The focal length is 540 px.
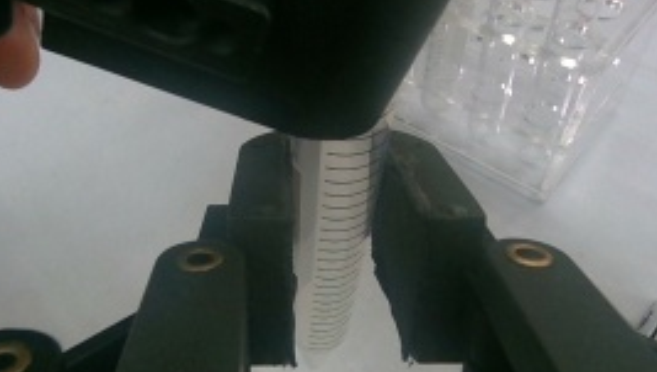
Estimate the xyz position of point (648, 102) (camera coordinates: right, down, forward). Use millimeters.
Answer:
(162, -43, 281)

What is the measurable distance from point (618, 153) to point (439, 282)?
215mm

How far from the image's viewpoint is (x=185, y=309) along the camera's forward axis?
6.1cm

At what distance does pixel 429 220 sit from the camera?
77 millimetres

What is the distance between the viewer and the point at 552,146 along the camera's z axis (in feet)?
0.718

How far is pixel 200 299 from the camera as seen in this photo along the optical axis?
63 millimetres

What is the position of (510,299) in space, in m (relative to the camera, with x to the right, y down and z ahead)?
(0.022, 0.014, 0.066)

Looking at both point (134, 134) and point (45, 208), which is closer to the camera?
point (45, 208)

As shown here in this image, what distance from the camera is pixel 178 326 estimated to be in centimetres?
5.8

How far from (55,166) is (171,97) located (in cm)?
7.1

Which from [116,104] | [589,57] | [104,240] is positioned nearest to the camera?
[589,57]

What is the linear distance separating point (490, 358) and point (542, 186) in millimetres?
174

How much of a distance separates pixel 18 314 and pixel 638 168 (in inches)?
10.77

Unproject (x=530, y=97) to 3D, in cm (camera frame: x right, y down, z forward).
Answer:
(7.8, -3.4, 21.2)

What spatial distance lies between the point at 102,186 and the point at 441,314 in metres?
0.207

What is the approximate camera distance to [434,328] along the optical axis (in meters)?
0.084

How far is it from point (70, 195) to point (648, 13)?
25.3 cm

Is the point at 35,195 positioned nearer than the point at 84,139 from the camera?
Yes

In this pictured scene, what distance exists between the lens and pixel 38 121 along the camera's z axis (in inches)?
10.96

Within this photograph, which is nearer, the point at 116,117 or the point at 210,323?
the point at 210,323

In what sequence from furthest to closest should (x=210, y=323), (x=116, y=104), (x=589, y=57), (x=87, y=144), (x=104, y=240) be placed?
(x=116, y=104) → (x=87, y=144) → (x=104, y=240) → (x=589, y=57) → (x=210, y=323)

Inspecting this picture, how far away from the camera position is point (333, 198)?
9.1 cm

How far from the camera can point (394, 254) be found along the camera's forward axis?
3.56 inches
